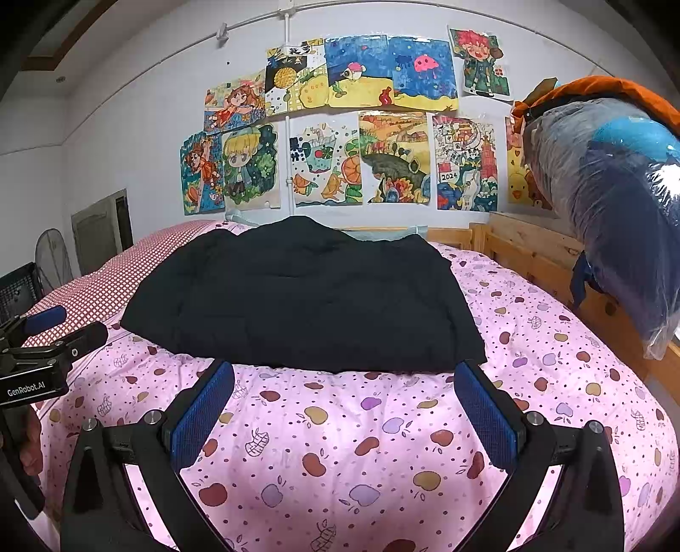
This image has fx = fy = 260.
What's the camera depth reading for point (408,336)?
The range from the camera to point (408,336) is 11.3 inches.
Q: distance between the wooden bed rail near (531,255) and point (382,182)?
A straight line from the wooden bed rail near (531,255) to point (382,182) would be 23.0 inches long.
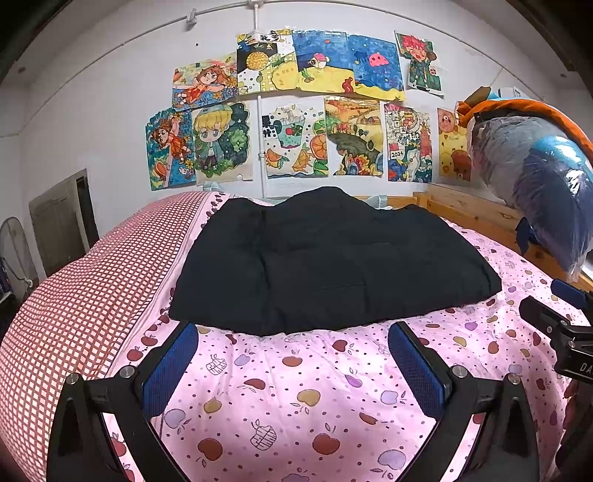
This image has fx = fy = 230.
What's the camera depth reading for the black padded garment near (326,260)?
The range from the camera to the black padded garment near (326,260) is 10.9 inches.
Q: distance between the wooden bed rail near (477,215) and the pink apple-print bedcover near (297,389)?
A straight line from the wooden bed rail near (477,215) to the pink apple-print bedcover near (297,389) would be 32.7 inches long.
